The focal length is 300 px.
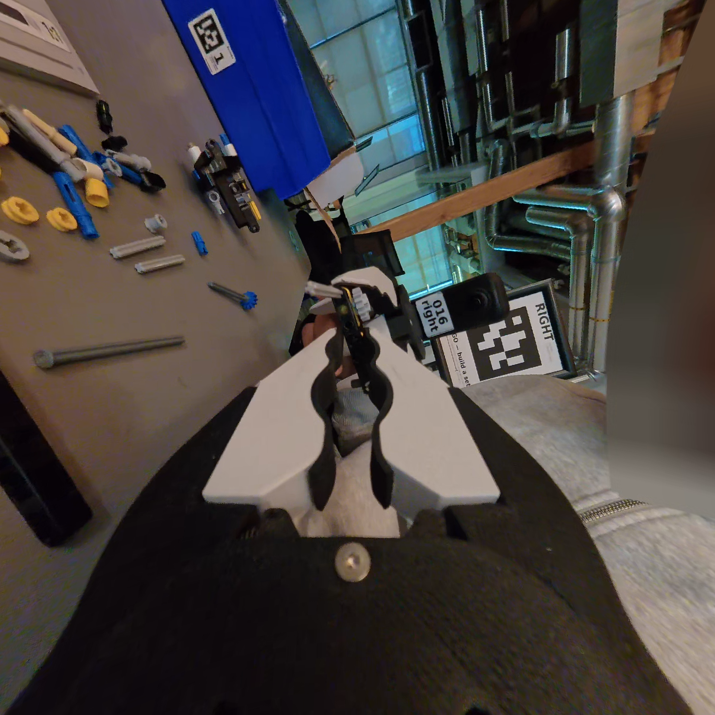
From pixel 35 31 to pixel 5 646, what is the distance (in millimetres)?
213

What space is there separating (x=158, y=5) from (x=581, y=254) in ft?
9.923

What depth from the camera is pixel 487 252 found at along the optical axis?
164.16 inches

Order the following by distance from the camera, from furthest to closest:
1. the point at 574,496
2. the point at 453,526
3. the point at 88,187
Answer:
the point at 574,496 > the point at 88,187 > the point at 453,526

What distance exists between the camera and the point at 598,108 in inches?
81.54

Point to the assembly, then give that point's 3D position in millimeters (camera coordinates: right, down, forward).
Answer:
[350,329], at (-3, -14, 144)

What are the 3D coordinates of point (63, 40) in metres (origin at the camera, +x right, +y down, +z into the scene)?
(-0.135, -0.146, 0.138)

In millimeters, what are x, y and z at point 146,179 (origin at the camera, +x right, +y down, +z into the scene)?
(-113, -95, 161)

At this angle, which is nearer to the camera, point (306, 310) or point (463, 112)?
point (306, 310)

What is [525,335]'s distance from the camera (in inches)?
29.15

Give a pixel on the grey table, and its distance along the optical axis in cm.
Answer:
(116, 406), 10.8 cm

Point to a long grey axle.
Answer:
(108, 350)

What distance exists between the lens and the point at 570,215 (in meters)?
2.457

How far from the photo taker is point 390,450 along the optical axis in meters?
0.074

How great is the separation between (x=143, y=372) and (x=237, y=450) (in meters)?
0.080

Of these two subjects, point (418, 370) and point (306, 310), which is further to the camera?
point (306, 310)

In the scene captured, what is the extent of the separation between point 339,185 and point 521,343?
577 millimetres

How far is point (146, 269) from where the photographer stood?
14.1 centimetres

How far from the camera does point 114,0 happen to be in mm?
203

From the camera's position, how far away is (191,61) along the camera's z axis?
1.018 ft
